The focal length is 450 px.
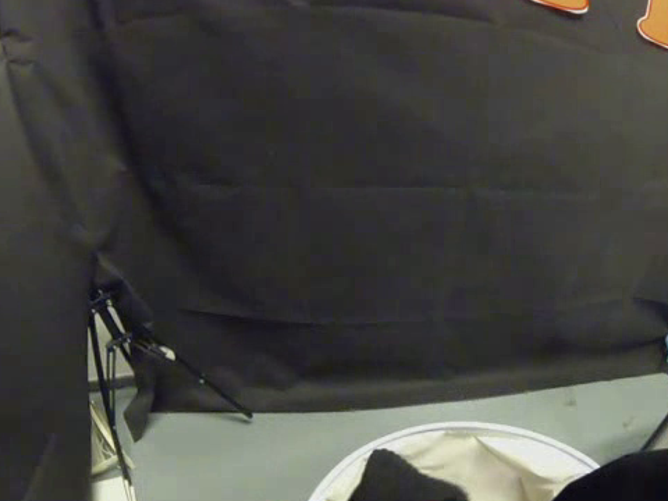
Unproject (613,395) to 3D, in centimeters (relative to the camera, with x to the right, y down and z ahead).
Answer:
(74.0, 40.9, 94.9)

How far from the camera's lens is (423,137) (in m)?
0.718

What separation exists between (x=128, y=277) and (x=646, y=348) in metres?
1.287

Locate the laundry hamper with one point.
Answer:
[494, 464]

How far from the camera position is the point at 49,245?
0.644 meters

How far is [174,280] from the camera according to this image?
841mm

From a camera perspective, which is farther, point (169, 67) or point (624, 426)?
point (624, 426)

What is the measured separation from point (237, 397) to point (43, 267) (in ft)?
1.825

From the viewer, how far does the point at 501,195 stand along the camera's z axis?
0.770 metres

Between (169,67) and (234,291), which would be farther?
(234,291)

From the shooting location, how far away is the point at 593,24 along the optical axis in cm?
59.1

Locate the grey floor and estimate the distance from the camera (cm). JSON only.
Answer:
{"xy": [216, 471], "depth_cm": 81.0}

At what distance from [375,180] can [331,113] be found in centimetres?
15.0

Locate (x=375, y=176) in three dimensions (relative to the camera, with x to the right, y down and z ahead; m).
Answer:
(0.069, -0.146, 0.753)

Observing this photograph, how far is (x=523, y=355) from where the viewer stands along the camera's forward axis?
969mm

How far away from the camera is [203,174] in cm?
74.5

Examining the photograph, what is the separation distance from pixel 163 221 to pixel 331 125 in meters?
0.361

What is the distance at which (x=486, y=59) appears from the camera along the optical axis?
64.7cm

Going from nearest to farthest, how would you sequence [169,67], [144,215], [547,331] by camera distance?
1. [169,67]
2. [144,215]
3. [547,331]
